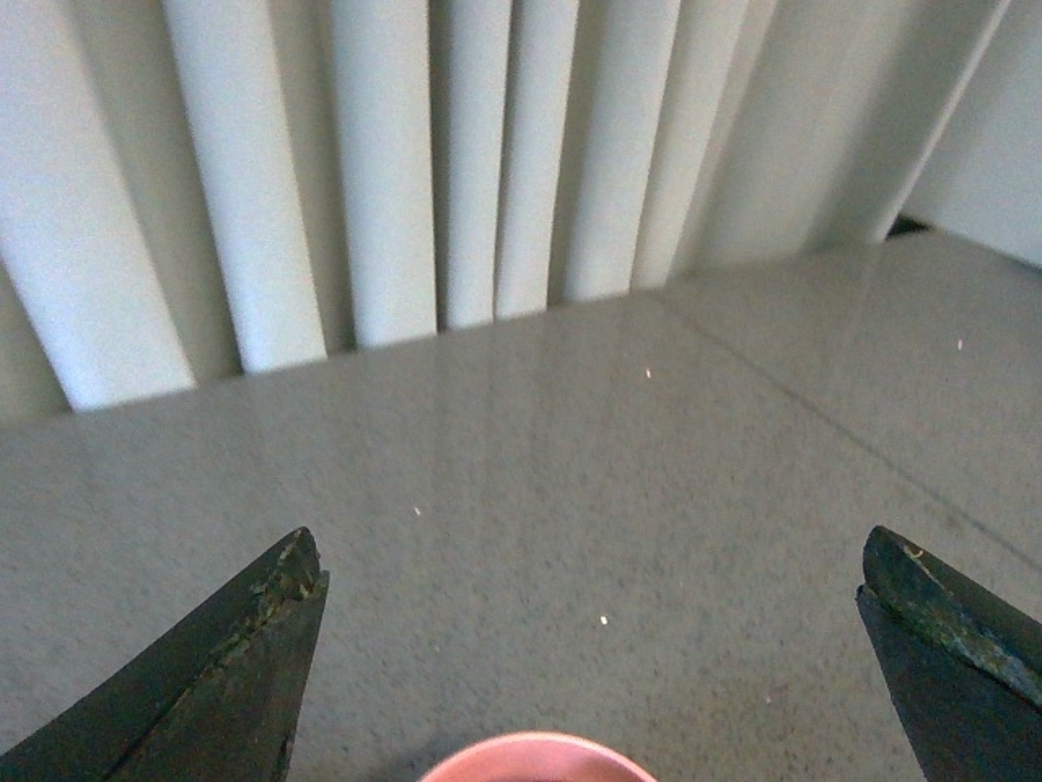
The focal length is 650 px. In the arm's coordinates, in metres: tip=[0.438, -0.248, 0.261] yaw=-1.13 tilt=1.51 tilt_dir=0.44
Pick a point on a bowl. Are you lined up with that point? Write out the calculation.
Bowl: at (515, 756)
Spot straight below the gripper: below the picture
Error right in the picture: about 0.007 m
Error up in the picture: about 0.063 m
Picture right, in the arm's axes = (cos(yaw), sin(yaw)) = (cos(-1.13), sin(-1.13)) = (0.427, -0.904)
Picture up, in the arm's axes = (-sin(yaw), cos(yaw)) = (0.904, 0.427)
Move = error right * picture right + error up * picture up = 0.007 * (0.427, -0.904) + 0.063 * (0.904, 0.427) = (0.060, 0.021) m
New position = tip + move = (0.438, -0.248) + (0.060, 0.021) = (0.498, -0.227) m
Length of the move = sqrt(0.060^2 + 0.021^2) = 0.064 m
Lined up (within 0.02 m)? 0.064 >= 0.02, so no
